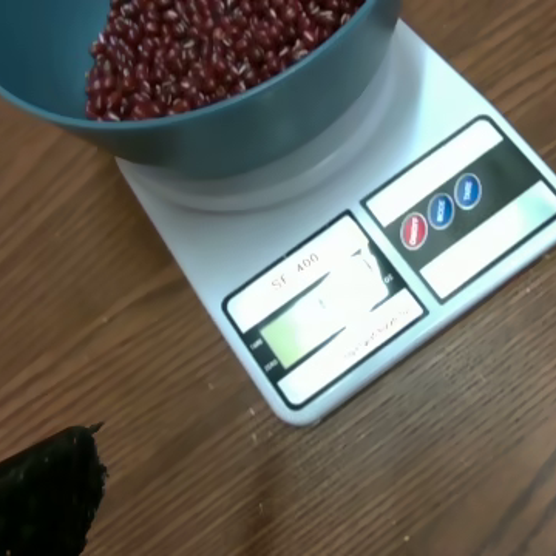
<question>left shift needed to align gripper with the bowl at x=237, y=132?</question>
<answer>Yes</answer>
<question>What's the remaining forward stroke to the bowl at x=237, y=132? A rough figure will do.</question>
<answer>Approx. 4in.</answer>
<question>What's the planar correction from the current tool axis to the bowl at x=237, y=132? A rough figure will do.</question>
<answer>Left 1in, up 2in.</answer>
